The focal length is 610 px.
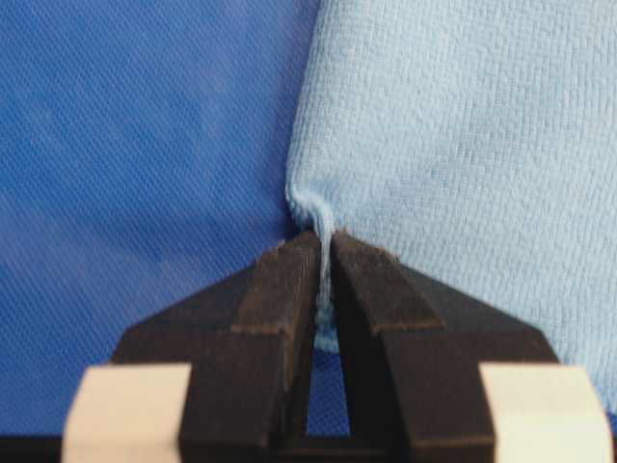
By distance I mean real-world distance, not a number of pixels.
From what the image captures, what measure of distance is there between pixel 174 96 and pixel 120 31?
0.02 metres

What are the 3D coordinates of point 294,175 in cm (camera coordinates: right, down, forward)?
(-0.1, -1.4, 16.3)

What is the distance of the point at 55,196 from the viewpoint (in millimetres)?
150

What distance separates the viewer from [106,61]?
5.95 inches

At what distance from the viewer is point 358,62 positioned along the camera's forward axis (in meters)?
0.16

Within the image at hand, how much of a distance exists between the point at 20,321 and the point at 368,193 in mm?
93

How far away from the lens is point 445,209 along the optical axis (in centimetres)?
16.0

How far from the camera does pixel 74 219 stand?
15.0 centimetres

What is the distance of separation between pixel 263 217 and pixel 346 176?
0.97 inches

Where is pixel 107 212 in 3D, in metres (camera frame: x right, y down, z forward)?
(-0.046, -0.004, 0.150)

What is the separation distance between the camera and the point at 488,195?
160 mm

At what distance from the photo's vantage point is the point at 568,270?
0.517ft

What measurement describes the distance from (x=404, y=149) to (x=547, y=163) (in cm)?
3.7

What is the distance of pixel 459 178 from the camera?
0.529 ft

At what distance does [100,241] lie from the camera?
0.15 m

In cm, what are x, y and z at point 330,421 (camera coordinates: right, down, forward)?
(0.9, 5.2, 16.5)

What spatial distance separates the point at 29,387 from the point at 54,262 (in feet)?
0.10

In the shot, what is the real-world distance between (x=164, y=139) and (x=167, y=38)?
0.99 inches
